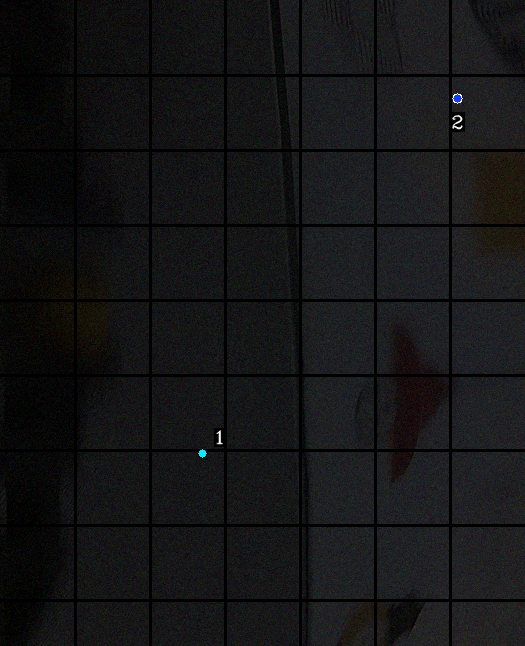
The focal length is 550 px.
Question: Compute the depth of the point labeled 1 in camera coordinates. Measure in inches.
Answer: 7.6

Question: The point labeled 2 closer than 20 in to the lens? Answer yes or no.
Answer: yes

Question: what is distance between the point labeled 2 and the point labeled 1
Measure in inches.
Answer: 8.8

